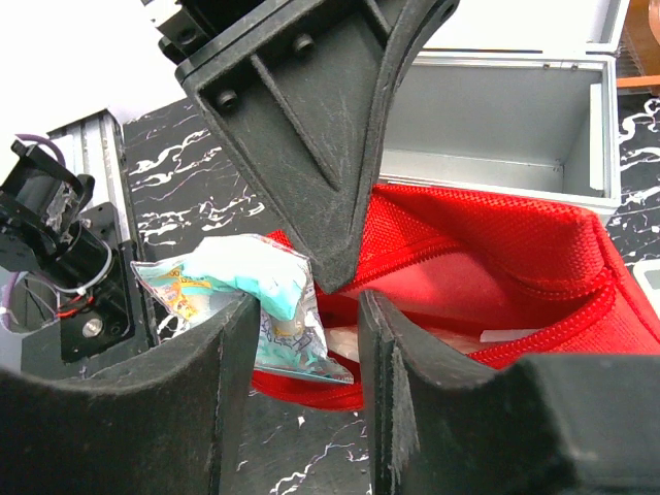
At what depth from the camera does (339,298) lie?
0.145 meters

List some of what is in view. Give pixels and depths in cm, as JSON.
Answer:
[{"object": "teal plastic packet", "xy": [259, 294], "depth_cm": 13.0}]

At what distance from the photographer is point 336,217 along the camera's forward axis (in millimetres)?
136

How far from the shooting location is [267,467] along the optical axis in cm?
29.8

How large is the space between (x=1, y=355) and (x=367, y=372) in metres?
0.437

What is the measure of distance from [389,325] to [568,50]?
334 mm

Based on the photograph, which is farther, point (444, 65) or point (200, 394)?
point (444, 65)

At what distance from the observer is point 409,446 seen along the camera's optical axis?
2.95 inches

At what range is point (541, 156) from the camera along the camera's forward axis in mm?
397

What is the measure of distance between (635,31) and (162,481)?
0.633 metres

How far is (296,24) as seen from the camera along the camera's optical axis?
119mm

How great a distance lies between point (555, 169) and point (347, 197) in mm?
352

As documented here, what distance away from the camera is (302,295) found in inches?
5.29

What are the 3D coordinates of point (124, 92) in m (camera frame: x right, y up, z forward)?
(-0.313, 0.241, 0.610)

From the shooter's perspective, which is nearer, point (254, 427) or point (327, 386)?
point (327, 386)

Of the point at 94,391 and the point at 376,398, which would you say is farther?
the point at 376,398

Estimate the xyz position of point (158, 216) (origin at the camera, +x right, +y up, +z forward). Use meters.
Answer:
(-0.202, 0.041, 0.473)

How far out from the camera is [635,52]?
1.546 feet
